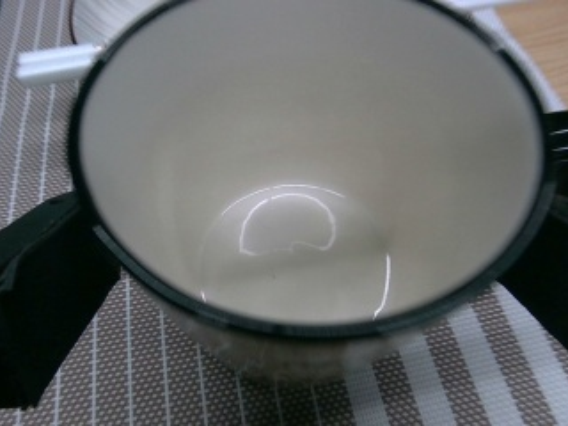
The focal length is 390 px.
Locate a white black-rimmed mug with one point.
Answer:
(307,178)

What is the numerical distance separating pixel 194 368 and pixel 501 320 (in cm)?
12.0

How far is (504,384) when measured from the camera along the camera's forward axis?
0.456 feet

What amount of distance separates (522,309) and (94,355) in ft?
0.549

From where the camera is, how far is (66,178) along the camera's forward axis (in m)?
0.183

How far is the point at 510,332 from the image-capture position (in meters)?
0.148

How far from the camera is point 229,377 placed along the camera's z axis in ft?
0.461

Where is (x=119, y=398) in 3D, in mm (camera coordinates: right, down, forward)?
(-59, 67, 137)

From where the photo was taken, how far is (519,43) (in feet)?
0.757

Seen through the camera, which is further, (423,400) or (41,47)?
(41,47)

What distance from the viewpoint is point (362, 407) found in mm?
136

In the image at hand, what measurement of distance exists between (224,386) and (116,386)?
40mm

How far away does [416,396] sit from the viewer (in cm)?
13.7

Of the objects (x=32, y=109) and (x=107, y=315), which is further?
(x=32, y=109)

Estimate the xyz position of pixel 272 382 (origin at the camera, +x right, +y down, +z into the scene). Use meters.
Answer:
(-0.004, 0.061, 0.139)

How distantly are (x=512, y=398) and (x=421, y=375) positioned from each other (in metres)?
0.032

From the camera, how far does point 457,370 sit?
0.464 feet
